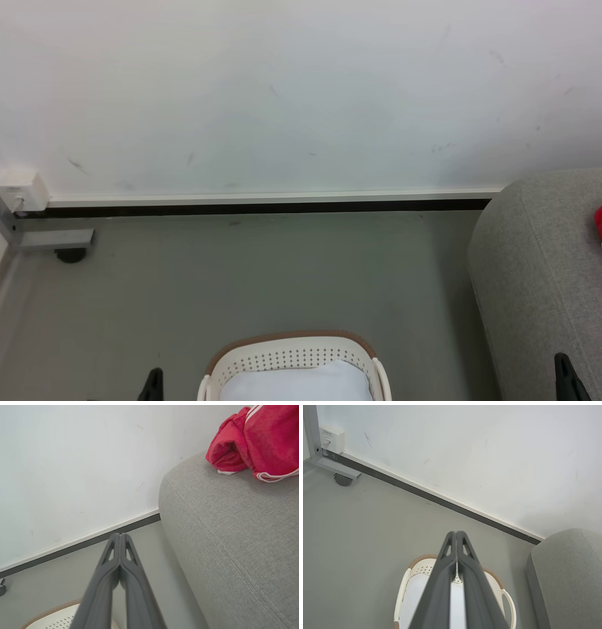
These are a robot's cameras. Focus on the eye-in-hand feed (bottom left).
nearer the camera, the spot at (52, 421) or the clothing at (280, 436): The clothing at (280, 436).
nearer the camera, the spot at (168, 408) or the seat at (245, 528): The seat at (245, 528).
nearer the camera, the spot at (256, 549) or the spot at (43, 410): The spot at (256, 549).
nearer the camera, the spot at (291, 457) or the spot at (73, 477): The spot at (291, 457).
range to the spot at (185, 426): 65.5 cm.
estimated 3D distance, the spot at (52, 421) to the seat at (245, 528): 64.3 cm.
